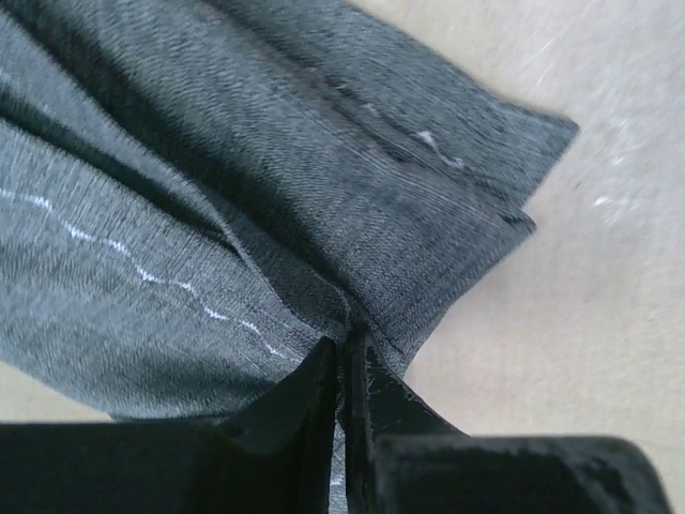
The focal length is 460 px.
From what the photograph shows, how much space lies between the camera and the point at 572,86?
0.359 feet

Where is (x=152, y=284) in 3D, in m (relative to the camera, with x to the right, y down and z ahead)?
(-0.059, 0.009, 0.148)

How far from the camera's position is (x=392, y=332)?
0.497 feet

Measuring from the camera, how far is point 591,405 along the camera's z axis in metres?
0.162

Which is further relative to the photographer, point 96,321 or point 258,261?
point 96,321

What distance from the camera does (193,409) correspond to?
6.36 inches

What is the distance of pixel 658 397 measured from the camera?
0.156 metres

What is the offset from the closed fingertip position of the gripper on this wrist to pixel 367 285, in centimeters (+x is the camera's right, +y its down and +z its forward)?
(0.5, -1.7, -0.4)

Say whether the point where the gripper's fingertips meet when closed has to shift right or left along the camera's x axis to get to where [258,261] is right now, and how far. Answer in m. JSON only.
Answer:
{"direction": "left", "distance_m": 0.027}

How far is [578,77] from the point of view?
108 mm

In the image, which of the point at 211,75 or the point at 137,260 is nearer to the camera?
the point at 211,75

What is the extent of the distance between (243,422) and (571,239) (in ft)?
0.339

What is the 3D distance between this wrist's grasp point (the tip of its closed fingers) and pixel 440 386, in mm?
44

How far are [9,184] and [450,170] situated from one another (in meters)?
0.128

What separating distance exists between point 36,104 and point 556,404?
0.628ft

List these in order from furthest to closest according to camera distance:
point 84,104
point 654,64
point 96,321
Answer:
point 96,321 > point 84,104 > point 654,64

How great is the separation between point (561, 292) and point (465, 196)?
0.047 m

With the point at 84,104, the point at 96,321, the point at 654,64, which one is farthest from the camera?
the point at 96,321

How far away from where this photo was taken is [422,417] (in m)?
0.081

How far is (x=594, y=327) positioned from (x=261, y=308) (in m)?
0.107

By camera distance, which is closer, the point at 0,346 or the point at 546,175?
the point at 546,175

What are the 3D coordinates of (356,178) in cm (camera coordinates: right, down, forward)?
(0.4, -2.2, 12.9)

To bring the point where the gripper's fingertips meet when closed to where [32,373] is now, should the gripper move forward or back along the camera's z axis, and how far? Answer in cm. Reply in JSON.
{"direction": "forward", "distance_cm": 2.0}

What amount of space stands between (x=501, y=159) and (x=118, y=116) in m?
0.104

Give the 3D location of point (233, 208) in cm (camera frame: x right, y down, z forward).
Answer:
(-3.1, -1.4, 13.7)

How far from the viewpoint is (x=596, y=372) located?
153 mm

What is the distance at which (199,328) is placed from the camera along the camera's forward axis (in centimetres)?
15.3
